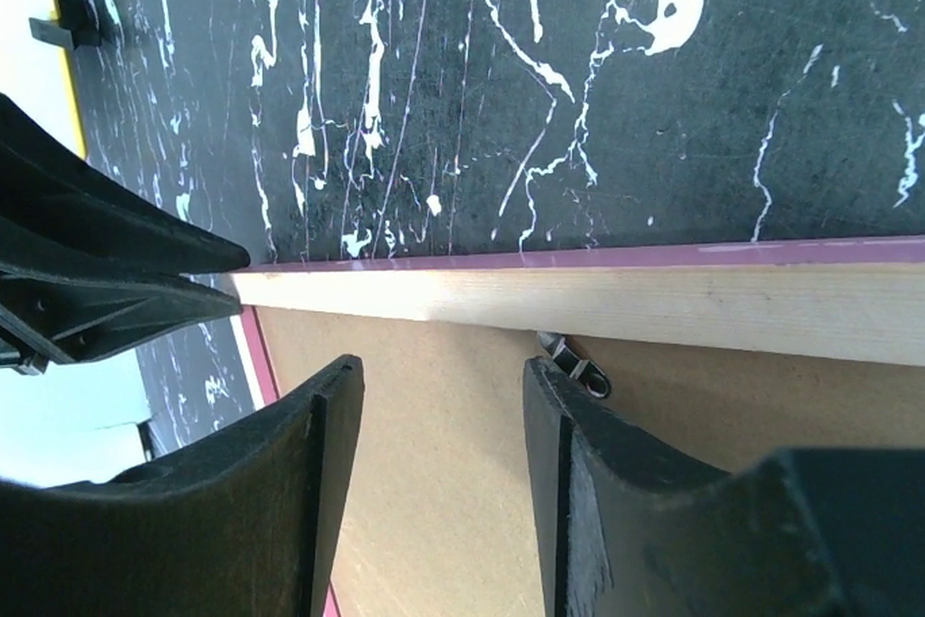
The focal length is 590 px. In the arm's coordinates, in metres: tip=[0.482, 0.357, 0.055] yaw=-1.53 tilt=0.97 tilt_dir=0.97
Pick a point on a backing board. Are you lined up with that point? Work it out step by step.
Backing board: at (437, 482)
Where the gripper would land, going straight down: (500, 344)
Error right in the picture ≈ -0.032 m
Error up in the picture ≈ -0.066 m
Picture right, in the arm's axes = (cos(yaw), sin(yaw)) = (cos(-1.53), sin(-1.53)) = (0.041, -0.999)
Picture up, in the arm's axes = (-sin(yaw), cos(yaw)) = (0.999, 0.041)
Move = error right × picture right + error up × picture up = -0.032 × (0.041, -0.999) + (-0.066) × (0.999, 0.041) = (-0.067, 0.029) m
Target = tip + move = (0.482, 0.357) + (-0.067, 0.029) = (0.415, 0.386) m
Distance to move = √((-0.067)² + 0.029²) = 0.073 m
Lined up (within 0.02 m)? 0.073 ≥ 0.02, so no
